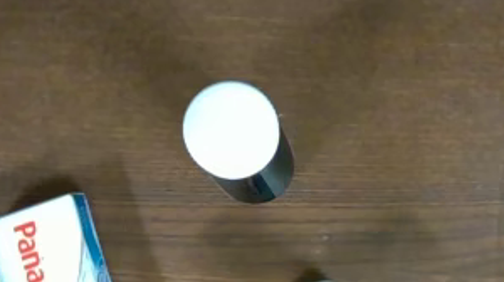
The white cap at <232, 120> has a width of 30 mm.
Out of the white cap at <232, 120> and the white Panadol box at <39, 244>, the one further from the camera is the white Panadol box.
